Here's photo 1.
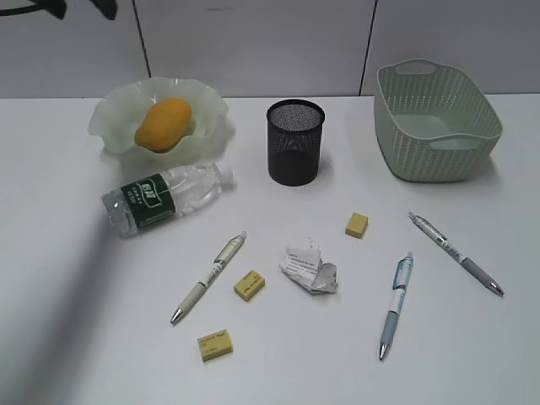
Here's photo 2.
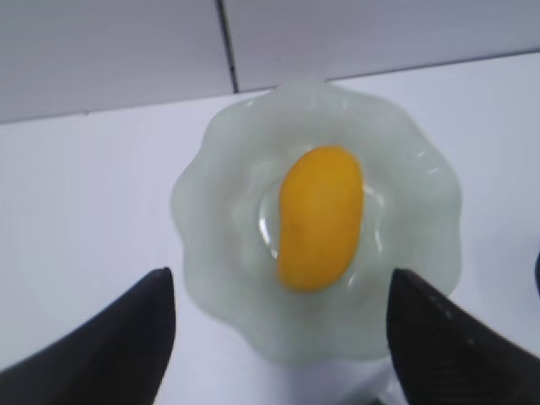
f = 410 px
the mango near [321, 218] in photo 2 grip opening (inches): 2.4
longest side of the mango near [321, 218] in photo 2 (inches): 4.4
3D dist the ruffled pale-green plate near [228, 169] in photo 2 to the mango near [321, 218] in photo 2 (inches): 3.3
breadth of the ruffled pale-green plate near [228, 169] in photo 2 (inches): 8.9
